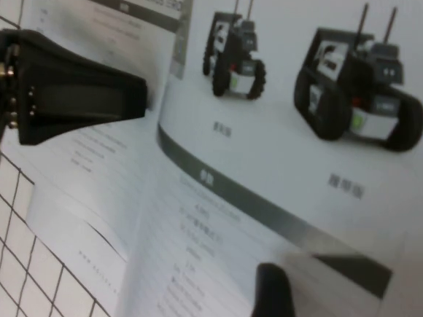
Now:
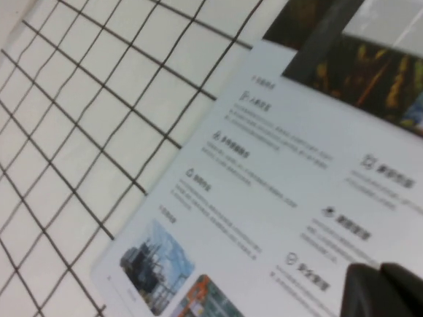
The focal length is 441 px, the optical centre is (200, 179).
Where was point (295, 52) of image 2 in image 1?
out of view
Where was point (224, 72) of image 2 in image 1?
out of view
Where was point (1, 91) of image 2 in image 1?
out of view
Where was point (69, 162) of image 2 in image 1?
out of view
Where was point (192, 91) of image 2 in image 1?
out of view
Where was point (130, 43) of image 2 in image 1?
out of view
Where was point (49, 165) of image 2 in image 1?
out of view
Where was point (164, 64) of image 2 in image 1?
out of view
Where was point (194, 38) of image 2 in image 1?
out of view
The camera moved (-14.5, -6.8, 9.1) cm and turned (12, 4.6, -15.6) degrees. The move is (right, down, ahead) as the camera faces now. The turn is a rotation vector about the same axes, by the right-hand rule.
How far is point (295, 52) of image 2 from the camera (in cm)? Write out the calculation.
Same point in image 1: out of view, so can't triangulate
Depth by eye: about 26.1 cm
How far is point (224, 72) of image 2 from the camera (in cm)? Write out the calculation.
Same point in image 1: out of view, so can't triangulate
Depth by eye: about 29.1 cm
